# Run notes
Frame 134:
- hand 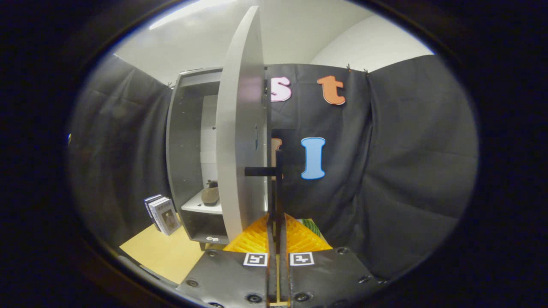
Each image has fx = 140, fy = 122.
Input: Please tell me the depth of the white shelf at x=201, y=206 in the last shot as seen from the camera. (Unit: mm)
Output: 470
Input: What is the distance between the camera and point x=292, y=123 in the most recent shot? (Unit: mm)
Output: 824
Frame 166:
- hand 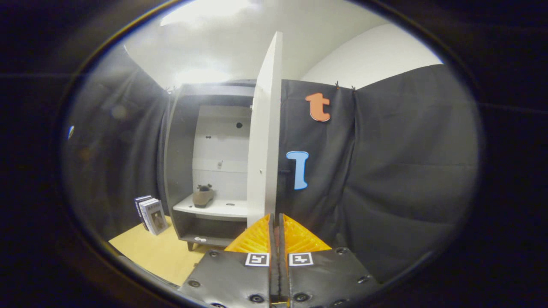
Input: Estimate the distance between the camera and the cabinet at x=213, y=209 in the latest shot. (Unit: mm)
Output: 518
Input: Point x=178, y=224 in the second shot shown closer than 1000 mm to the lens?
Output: Yes.
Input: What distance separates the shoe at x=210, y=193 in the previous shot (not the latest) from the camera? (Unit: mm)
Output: 485
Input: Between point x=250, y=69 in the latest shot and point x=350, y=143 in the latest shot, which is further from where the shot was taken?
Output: point x=250, y=69 in the latest shot
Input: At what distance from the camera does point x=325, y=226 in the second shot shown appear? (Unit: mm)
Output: 983
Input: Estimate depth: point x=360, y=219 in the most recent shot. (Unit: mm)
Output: 745
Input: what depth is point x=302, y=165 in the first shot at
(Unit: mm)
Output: 859
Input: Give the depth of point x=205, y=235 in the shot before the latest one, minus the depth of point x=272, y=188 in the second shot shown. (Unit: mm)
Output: 347
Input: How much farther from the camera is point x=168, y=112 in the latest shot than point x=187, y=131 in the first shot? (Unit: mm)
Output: 391
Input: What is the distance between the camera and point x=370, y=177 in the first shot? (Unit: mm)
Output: 781
